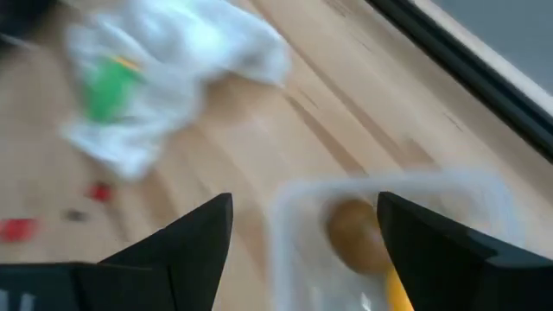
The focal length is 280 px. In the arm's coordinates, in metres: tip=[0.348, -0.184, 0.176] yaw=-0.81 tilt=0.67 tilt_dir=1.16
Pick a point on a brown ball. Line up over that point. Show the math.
Brown ball: pixel (356, 233)
Going straight down, the gripper lands at: (340, 216)
Offset right in the picture ≈ 0.012 m
Offset up in the picture ≈ -0.013 m
Picture right, in the arm's axes = (cos(yaw), sin(yaw)) = (cos(-0.81), sin(-0.81)) = (0.689, -0.724)
Picture up, in the arm's axes = (-sin(yaw), cos(yaw)) = (0.724, 0.689)
Move = offset right * picture right + offset up * picture up = 0.012 * (0.689, -0.724) + (-0.013) * (0.724, 0.689) = (-0.001, -0.018) m
Target = tip + move = (0.348, -0.184) + (-0.001, -0.018) = (0.347, -0.202) m
Distance to move = sqrt((-0.001)^2 + (-0.018)^2) = 0.018 m
Lined up before the move (within 0.02 m)? 0.018 < 0.02, so yes
